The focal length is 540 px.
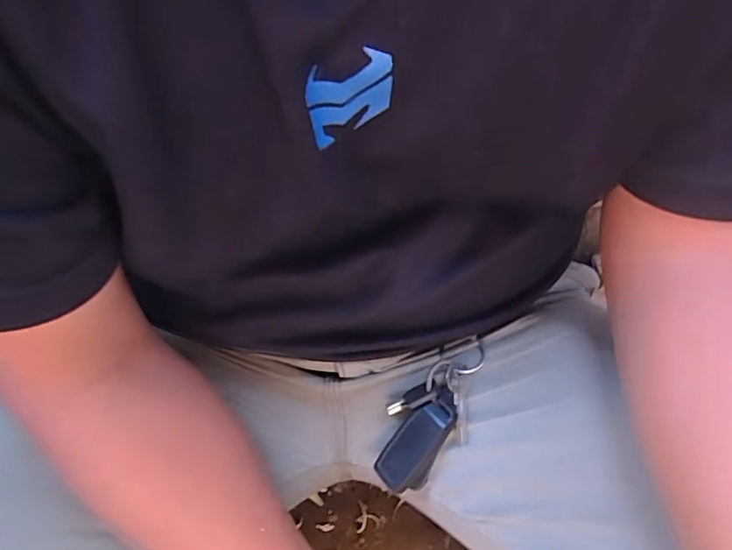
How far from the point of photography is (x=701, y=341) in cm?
25.9

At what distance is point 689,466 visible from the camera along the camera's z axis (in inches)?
9.73

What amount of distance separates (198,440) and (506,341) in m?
0.208

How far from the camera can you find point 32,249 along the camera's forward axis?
8.09 inches

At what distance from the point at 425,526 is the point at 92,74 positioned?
639 millimetres

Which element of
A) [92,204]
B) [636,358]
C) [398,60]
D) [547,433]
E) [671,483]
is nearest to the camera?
[398,60]

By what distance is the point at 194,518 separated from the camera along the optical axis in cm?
29.0

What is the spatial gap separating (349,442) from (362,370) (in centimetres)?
6.0

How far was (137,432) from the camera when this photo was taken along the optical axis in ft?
0.892

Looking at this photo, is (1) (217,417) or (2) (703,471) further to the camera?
(1) (217,417)

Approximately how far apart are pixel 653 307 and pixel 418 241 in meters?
0.126

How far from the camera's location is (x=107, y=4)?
0.145 metres

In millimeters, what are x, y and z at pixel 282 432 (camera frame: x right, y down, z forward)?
(-61, 114, 393)

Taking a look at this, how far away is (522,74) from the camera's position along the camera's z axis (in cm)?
21.1

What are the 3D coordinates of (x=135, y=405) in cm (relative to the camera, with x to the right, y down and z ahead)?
(-11.7, 6.6, 27.4)

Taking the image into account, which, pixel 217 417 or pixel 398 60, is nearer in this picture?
pixel 398 60

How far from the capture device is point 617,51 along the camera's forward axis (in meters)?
0.208

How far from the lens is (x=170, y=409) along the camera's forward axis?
28.9cm

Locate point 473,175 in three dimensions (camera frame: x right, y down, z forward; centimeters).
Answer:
(5.3, -4.9, 26.5)

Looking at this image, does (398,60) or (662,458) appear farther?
(662,458)

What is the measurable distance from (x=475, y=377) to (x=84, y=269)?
0.805 feet

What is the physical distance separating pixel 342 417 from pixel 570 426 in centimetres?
14.8

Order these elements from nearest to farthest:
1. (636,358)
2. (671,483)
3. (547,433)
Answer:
(671,483) → (636,358) → (547,433)
